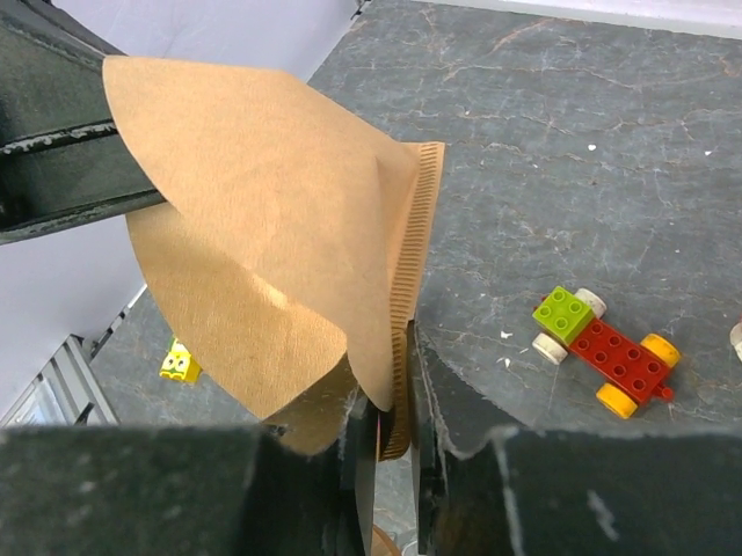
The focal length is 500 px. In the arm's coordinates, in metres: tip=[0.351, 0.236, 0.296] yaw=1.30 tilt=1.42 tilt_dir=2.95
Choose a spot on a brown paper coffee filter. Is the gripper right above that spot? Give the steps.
Brown paper coffee filter: at (283, 243)
Where the gripper would land: (393, 335)
Error right in the image: about -0.003 m
Error up in the image: about 0.003 m
Image right, in the arm's axes = (cos(yaw), sin(yaw)) = (cos(1.30), sin(1.30)) = (0.267, 0.964)
Image up, in the arm's axes = (-sin(yaw), cos(yaw)) = (-0.964, 0.267)
Move = error right * image right + error up * image up = -0.003 * (0.267, 0.964) + 0.003 * (-0.964, 0.267) = (-0.004, -0.002) m
Target = tip + move = (0.351, 0.236) + (-0.004, -0.002) = (0.347, 0.234) m
Distance to move = sqrt((-0.004)^2 + (-0.002)^2) = 0.004 m
Lined up (within 0.02 m)? 0.004 < 0.02, so yes
